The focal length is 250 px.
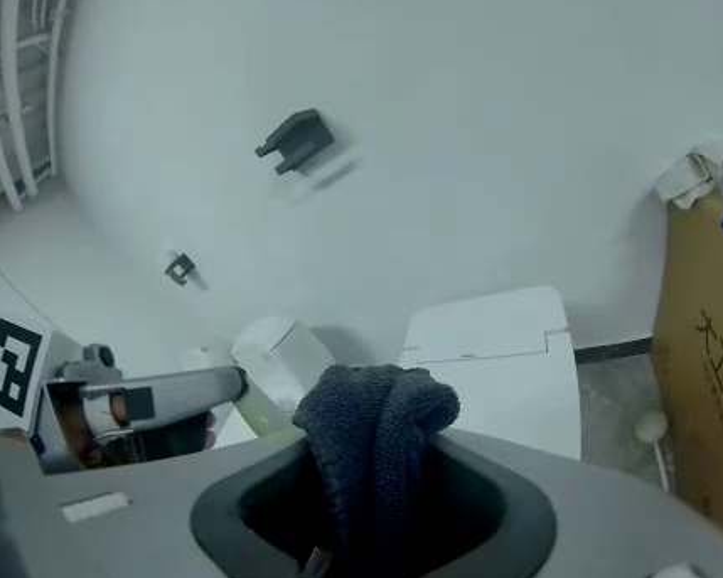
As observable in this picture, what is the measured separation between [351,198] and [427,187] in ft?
0.72

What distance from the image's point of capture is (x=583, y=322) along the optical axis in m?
0.65

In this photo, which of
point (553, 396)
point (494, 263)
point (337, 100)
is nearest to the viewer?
point (553, 396)

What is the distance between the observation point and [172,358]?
1922 millimetres

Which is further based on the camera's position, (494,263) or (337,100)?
(494,263)

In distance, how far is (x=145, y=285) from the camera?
1803 mm

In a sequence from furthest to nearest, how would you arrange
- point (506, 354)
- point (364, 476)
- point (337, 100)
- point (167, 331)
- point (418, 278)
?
point (167, 331)
point (418, 278)
point (337, 100)
point (506, 354)
point (364, 476)

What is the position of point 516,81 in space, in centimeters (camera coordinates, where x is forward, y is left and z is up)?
(37.1, -29.7, 41.1)

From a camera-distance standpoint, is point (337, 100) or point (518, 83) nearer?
point (518, 83)

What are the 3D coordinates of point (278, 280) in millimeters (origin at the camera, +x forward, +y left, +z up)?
(1105, 365, 38)

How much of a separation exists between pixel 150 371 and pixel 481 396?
8.143 feet

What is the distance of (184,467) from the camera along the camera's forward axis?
0.06 meters

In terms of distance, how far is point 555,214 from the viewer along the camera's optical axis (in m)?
0.51

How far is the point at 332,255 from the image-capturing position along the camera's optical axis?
2.908 ft

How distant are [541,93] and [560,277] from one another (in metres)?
0.48

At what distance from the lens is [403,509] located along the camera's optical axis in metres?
0.07

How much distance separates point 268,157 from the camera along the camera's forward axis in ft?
2.34

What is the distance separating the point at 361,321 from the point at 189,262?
1.04 meters

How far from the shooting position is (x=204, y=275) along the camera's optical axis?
4.374 feet

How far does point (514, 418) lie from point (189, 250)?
1530 mm

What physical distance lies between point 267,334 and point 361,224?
0.53 metres

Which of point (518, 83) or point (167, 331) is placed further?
point (167, 331)

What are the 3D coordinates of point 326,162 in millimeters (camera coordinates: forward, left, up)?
(666, 100, 350)
